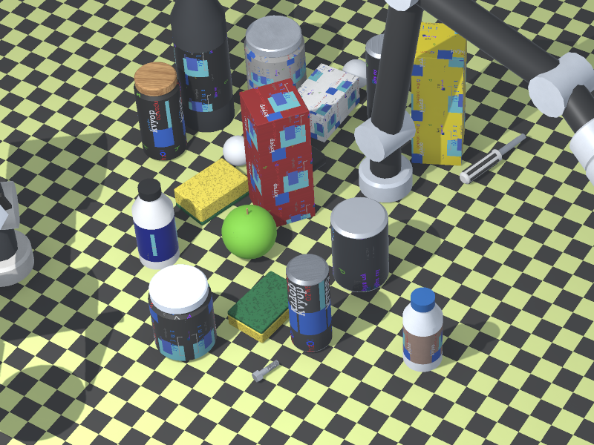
(1) Which of the box @ (329, 99) and the can @ (309, 302) is at the front, depth-wise?
A. the box B. the can
Solution: B
(2) From where the camera stands, is the spot at (34, 63) or the spot at (583, 145) closer?
A. the spot at (34, 63) B. the spot at (583, 145)
Solution: B
(3) Compute the depth of the jar @ (182, 312) in camera coordinates.
A. 1.16 meters B. 2.18 meters C. 0.33 meters D. 0.62 meters
Solution: B
(4) Quick one: depth of the spot at (180, 208)?
A. 5.04 meters B. 3.51 meters C. 2.44 meters
Solution: C
